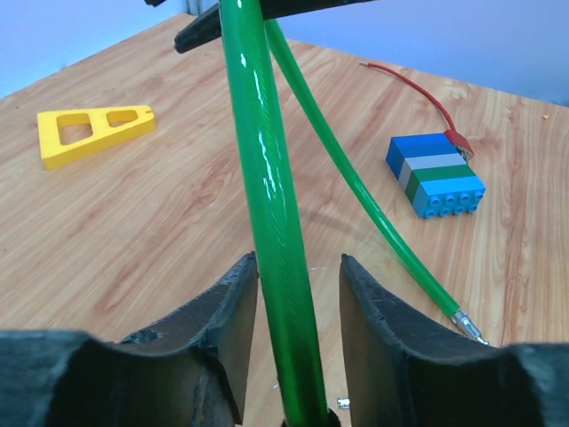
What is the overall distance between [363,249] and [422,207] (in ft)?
0.252

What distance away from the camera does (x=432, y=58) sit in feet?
2.094

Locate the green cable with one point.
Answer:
(262, 151)

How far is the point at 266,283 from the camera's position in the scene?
0.094 metres

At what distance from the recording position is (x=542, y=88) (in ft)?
1.938

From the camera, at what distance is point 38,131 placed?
46.7 centimetres

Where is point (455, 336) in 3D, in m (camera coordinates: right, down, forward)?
(0.035, 0.025, 0.077)

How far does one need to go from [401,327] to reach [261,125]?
5.6 cm

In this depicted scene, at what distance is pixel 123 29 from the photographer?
0.666 meters

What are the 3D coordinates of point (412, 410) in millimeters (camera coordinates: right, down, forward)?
(19, 29, 56)

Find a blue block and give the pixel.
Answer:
(451, 189)

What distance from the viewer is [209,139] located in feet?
1.523

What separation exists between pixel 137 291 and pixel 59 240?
98 mm

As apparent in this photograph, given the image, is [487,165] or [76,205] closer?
[76,205]

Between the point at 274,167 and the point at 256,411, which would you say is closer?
the point at 274,167

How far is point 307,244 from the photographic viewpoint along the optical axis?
35.3 centimetres

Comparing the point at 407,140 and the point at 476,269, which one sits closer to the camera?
the point at 476,269

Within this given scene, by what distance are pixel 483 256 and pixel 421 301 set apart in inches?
3.31

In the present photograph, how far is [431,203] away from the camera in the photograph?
0.361m
